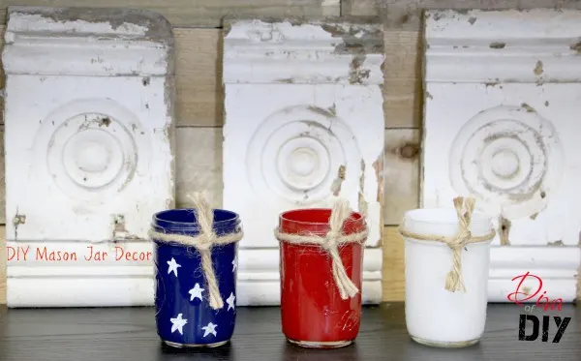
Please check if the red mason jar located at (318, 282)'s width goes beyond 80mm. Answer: no
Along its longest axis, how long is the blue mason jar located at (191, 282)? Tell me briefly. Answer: Maybe 101mm.
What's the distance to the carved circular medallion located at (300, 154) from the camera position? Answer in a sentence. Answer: The depth is 1087mm.
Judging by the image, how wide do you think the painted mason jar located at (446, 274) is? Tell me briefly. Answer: Maybe 60mm.
